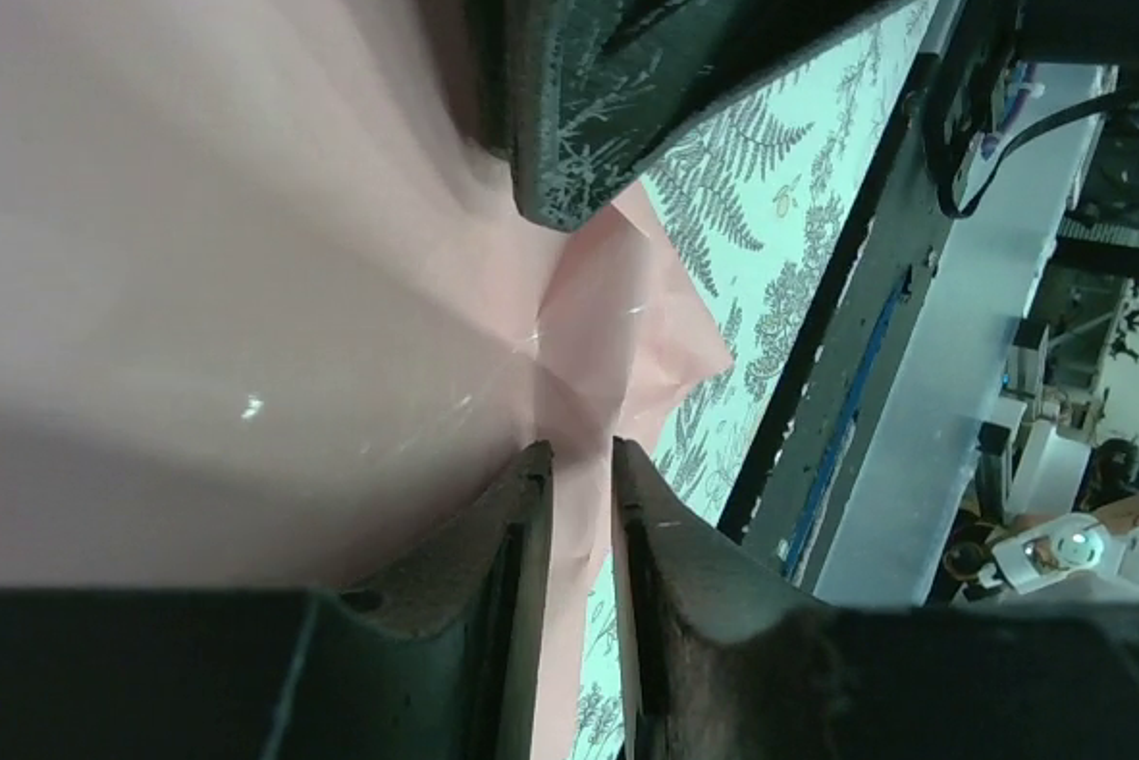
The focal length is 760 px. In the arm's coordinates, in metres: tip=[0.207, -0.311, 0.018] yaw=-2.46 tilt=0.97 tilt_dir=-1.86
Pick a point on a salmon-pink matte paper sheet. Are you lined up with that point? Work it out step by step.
Salmon-pink matte paper sheet: at (266, 321)
Going straight down, the gripper lands at: (518, 440)
Error right in the picture ≈ -0.051 m
Error up in the picture ≈ 0.040 m
Picture right, in the arm's axes = (cos(yaw), sin(yaw)) = (cos(-2.46), sin(-2.46)) = (-0.777, -0.630)
Picture up, in the arm's axes = (-sin(yaw), cos(yaw)) = (0.630, -0.777)
Move = error right × picture right + error up × picture up = -0.051 × (-0.777, -0.630) + 0.040 × (0.630, -0.777) = (0.065, 0.001) m
New position = tip + move = (0.207, -0.311) + (0.065, 0.001) = (0.272, -0.310) m
Length of the move = √(0.065² + 0.001²) = 0.065 m
Lined up (within 0.02 m)? 0.065 ≥ 0.02, so no
